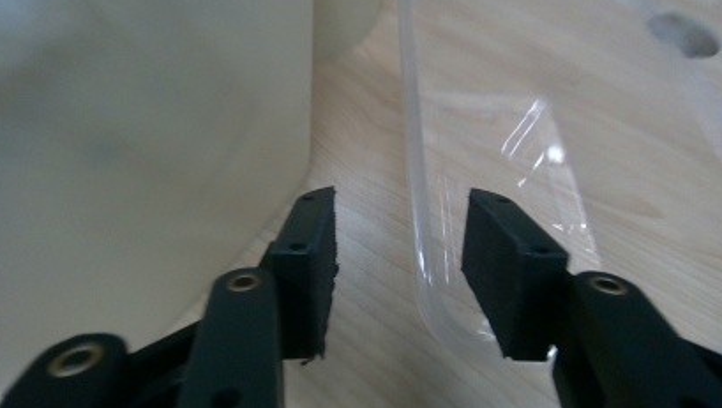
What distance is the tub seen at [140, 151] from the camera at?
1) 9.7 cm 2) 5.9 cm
1)
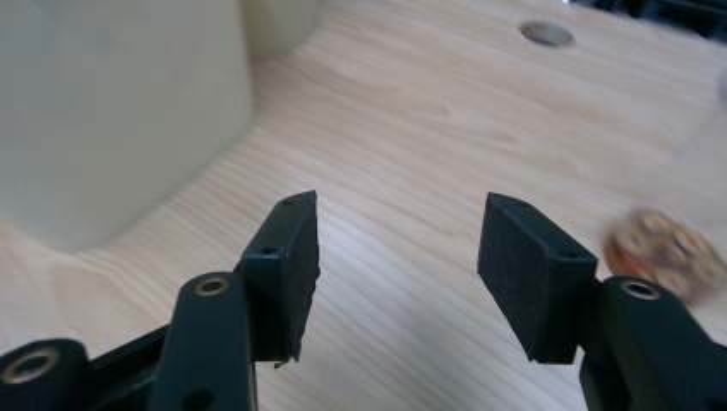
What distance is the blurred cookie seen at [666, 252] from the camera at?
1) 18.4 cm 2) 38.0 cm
1)
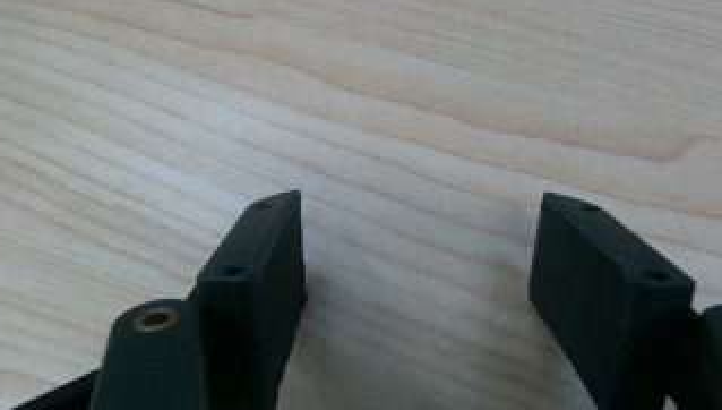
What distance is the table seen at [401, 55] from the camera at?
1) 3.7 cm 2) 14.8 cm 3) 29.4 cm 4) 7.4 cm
2)
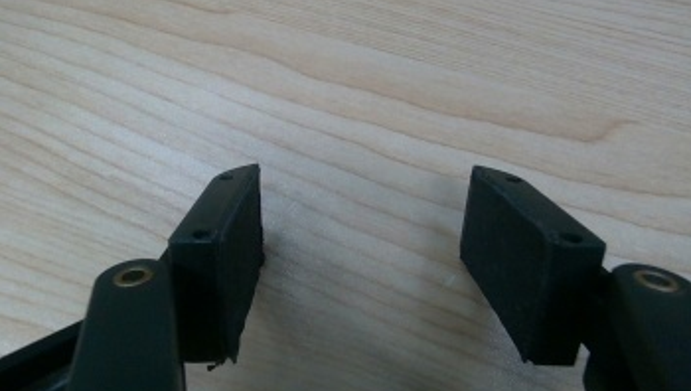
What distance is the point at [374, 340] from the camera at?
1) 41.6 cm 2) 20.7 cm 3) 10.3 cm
3)
